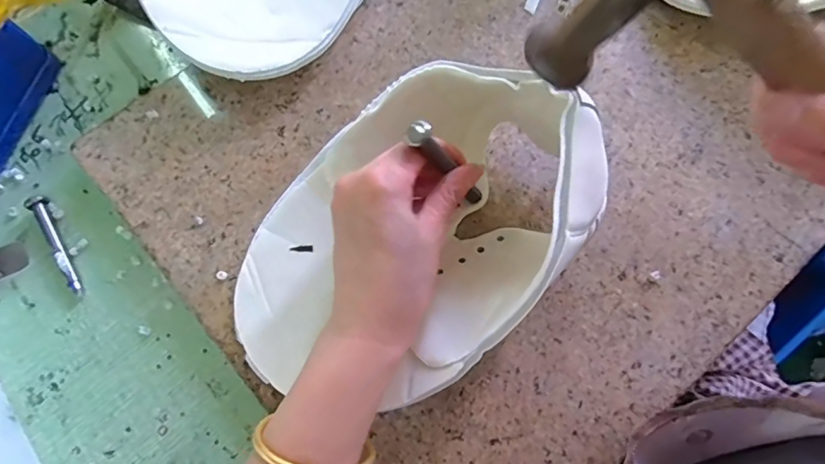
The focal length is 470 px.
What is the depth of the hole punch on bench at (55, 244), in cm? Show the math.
Edge pixels: (32, 196), (84, 291)
True span ≈ 7.4 cm
Span in pixels = √((84 − 32)² + (291 − 196)²) = 108 px
Distance from the camera = focal length × true span ÷ span in pixels = 470 × 7.4 ÷ 108 = 32.2 cm
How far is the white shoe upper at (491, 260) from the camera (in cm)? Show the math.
Edge pixels: (551, 88), (281, 391)
True span ≈ 22.6 cm
Span in pixels = √((551 − 281)² + (391 − 88)²) = 406 px
Distance from the camera = focal length × true span ÷ span in pixels = 470 × 22.6 ÷ 406 = 26.2 cm
